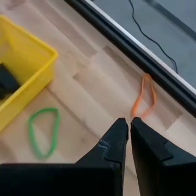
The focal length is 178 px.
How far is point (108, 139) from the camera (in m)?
0.076
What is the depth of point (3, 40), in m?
0.269
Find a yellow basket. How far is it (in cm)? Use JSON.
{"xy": [45, 52], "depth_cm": 24.7}
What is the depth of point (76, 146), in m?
0.247
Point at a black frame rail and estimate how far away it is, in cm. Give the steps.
Pixel: (180, 86)
Edge pixels: (163, 89), (176, 73)
Apparent span = sqrt((176 - 163)^2 + (89 - 73)^2) = 21 px
Actual span: about 3.5 cm
Depth = focal length * actual span / apparent span = 178 * 3.5 / 21 = 29.7 cm
